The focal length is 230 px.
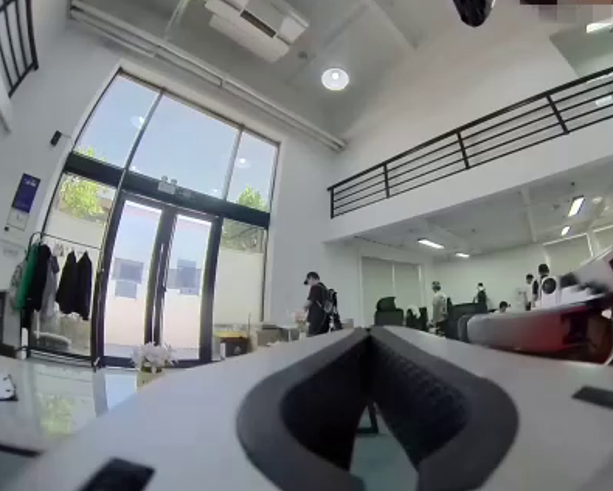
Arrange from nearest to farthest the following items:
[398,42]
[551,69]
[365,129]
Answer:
[551,69]
[398,42]
[365,129]

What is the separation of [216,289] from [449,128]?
12.932ft

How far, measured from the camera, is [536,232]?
331.3cm

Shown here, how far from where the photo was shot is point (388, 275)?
523.2cm

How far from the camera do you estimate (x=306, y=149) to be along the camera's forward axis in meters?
4.22

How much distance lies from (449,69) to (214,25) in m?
3.53

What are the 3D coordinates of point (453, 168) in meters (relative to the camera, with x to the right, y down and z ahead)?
(1.884, -0.975, 2.543)

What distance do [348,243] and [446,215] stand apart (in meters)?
2.00

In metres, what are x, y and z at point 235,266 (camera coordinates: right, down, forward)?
(-1.048, 0.314, 3.488)

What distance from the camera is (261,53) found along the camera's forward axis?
285.2 centimetres

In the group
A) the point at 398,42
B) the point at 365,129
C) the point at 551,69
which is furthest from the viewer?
the point at 365,129

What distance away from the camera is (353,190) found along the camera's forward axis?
12.980ft

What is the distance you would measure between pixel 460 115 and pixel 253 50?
3143mm

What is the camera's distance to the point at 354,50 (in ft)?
10.10

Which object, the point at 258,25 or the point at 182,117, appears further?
the point at 182,117

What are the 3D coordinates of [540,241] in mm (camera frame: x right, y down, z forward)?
(5290, 75, 3800)

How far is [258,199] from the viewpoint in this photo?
3.83 m

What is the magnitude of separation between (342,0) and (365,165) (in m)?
2.65

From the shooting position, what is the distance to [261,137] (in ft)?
12.99

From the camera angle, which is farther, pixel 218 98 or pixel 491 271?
pixel 491 271

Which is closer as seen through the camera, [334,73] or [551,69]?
[551,69]

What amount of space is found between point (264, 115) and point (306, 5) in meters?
1.88

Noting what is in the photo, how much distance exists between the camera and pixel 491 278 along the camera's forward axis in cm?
461.5
